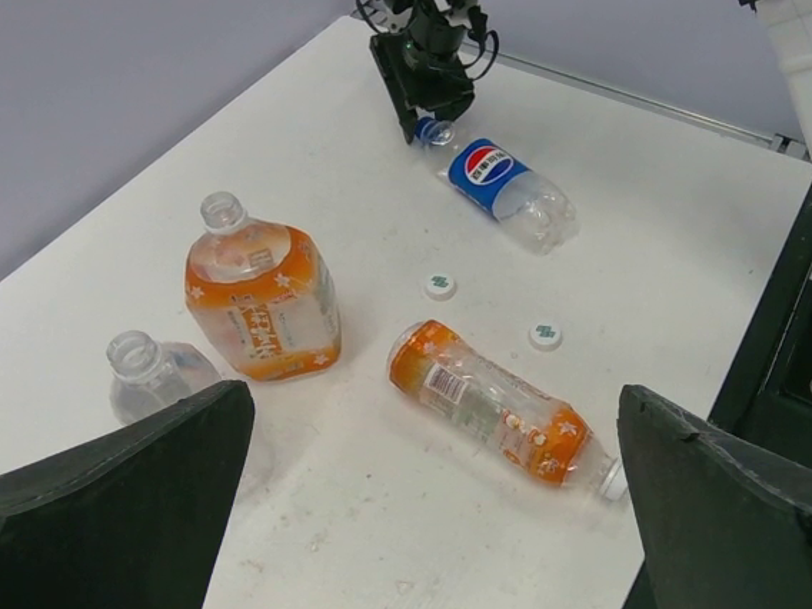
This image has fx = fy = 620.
> to line up with the bottle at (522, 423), should the gripper go left or right?
Right.
> If the goal is clearance from the white cap at (611, 489), is the correct sideways move for the gripper right or left?
Left.
> Would going 0.054 metres forward leave the gripper's fingertips short of the white cap at (611, 489)? True or false?
True.
